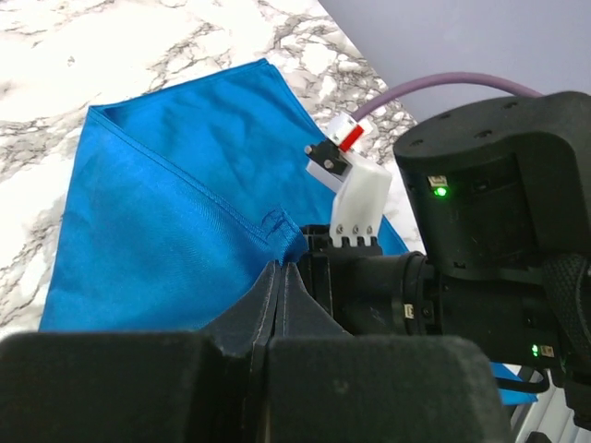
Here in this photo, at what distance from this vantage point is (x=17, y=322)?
24.2 cm

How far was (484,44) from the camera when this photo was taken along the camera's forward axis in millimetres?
408

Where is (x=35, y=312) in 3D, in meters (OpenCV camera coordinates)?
(-0.182, 0.060, 0.248)

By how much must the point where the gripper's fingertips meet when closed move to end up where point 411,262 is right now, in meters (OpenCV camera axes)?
(0.067, 0.001, 0.046)

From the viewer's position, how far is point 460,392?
0.031 metres

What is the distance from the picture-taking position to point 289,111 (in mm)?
392

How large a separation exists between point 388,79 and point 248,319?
48.0 cm

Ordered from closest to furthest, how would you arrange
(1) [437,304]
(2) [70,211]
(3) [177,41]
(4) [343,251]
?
(1) [437,304]
(4) [343,251]
(2) [70,211]
(3) [177,41]

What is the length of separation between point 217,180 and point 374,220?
15.7cm

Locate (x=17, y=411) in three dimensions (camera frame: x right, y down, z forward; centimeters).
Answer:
(-2.4, 1.6, 3.0)

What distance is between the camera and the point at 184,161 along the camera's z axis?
1.072 feet

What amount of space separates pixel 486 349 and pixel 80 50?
15.45 inches

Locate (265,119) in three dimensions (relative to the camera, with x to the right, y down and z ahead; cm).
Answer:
(-3.4, -11.1, 37.8)

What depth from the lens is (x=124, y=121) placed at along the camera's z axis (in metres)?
0.316

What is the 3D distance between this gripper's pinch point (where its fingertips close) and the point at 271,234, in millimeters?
16

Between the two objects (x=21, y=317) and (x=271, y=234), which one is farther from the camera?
(x=21, y=317)

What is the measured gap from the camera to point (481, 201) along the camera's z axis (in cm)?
13.2

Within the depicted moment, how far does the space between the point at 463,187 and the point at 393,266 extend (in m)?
0.077

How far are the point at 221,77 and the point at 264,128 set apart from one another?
2.81 inches

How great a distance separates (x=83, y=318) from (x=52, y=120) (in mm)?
169

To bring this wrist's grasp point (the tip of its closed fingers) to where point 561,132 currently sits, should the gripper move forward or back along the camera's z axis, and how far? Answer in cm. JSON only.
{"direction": "back", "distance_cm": 3.8}

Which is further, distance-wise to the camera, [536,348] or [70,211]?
[70,211]

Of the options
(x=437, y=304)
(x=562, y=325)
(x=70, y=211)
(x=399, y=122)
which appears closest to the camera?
(x=562, y=325)

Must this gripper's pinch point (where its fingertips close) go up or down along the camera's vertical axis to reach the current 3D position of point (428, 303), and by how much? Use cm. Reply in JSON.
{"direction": "down", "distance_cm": 2.0}

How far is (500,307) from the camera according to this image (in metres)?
0.158

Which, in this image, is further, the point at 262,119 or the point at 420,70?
the point at 420,70

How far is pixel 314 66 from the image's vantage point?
439mm
